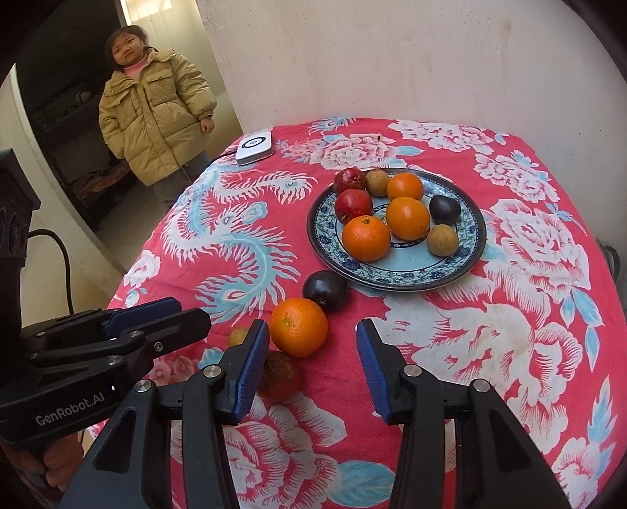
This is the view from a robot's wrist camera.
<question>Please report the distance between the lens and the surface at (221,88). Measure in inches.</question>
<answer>52.3 in or so.</answer>
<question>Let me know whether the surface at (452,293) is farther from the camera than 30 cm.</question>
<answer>No.</answer>
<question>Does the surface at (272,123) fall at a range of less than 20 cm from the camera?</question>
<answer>No.</answer>
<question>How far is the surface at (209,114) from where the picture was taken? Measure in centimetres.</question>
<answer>That's 75.3 cm.</answer>
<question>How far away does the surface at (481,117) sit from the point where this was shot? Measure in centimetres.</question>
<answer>Estimated at 28.4 cm.</answer>
